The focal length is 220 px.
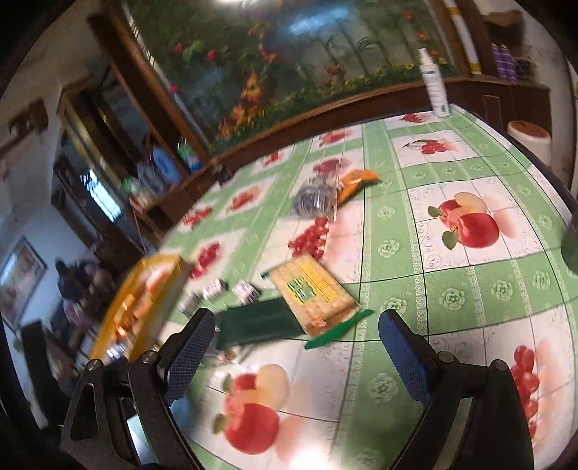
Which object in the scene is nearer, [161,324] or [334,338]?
[334,338]

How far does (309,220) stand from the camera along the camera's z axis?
310mm

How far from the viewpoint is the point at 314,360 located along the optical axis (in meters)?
0.169

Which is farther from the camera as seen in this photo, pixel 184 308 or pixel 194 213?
pixel 194 213

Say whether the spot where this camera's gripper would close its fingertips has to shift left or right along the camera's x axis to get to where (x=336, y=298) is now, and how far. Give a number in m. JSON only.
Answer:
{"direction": "right", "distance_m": 0.034}

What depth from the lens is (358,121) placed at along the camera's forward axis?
1.041m

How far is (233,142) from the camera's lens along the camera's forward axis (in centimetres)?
133.3

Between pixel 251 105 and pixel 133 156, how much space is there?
5.062 ft

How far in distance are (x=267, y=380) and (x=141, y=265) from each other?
431mm

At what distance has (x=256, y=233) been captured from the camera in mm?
355

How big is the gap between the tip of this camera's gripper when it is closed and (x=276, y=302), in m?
0.098

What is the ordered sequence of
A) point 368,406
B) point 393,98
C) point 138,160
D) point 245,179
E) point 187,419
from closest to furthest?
point 368,406 < point 187,419 < point 245,179 < point 393,98 < point 138,160

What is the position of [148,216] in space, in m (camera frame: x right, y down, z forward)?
(-1.477, -0.331, 1.879)

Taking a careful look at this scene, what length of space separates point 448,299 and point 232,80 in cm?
148.0

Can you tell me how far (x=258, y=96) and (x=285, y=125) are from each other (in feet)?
0.844

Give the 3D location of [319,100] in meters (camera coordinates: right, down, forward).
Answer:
(0.139, -0.850, 1.063)

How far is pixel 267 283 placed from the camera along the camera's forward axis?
0.857 feet

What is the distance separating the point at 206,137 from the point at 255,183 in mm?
1189

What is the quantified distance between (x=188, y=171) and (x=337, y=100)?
1.204m

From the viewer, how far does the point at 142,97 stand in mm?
1096

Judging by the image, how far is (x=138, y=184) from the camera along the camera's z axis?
5.458 ft

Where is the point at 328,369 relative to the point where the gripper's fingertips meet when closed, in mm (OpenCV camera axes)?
(26, 59, 28)

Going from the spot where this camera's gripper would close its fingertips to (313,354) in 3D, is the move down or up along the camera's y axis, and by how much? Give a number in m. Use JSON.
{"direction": "down", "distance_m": 0.052}

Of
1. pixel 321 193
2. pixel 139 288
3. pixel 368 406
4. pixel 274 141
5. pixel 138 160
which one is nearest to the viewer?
pixel 368 406

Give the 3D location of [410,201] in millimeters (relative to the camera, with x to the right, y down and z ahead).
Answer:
(142, -58, 242)

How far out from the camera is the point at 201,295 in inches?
12.19

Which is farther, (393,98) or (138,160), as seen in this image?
(138,160)
